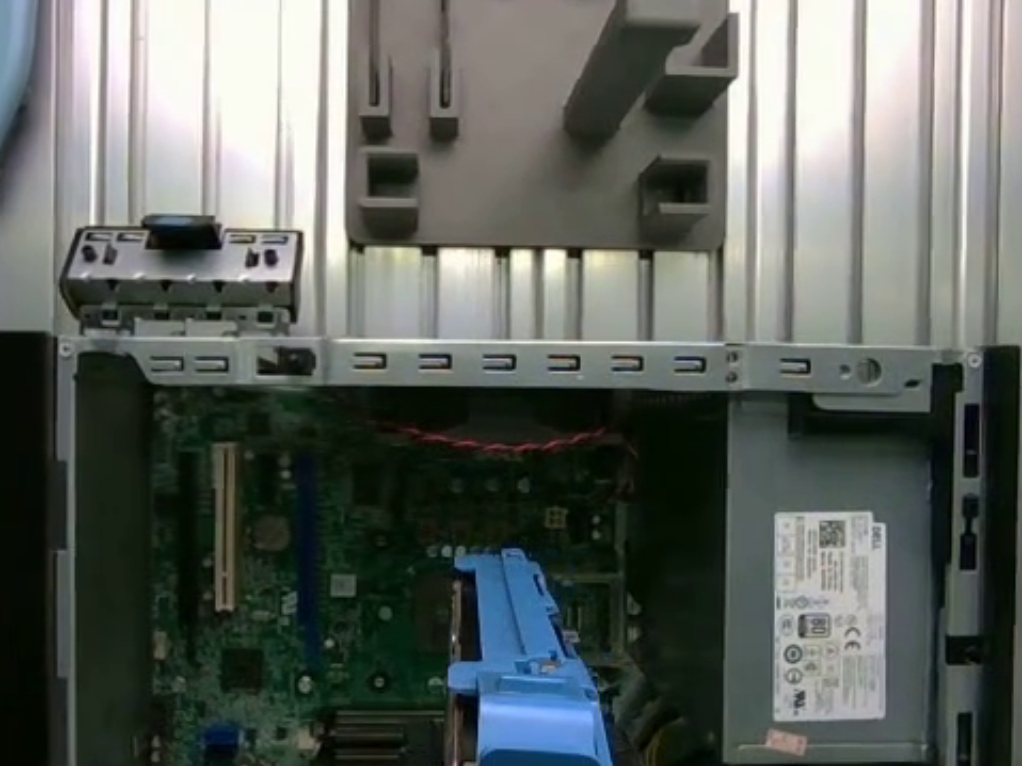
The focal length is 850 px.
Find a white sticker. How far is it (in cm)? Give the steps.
Location: (835, 592)
Edges: (829, 513), (829, 720)
Span in pixels = 720 − 513 = 207 px
Physical span ≈ 7.7 cm
Distance = focal length × physical span ÷ span in pixels = 850 × 7.7 ÷ 207 = 31.6 cm
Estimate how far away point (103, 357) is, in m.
0.294
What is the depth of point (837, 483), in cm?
31.0
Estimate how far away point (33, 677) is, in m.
0.284
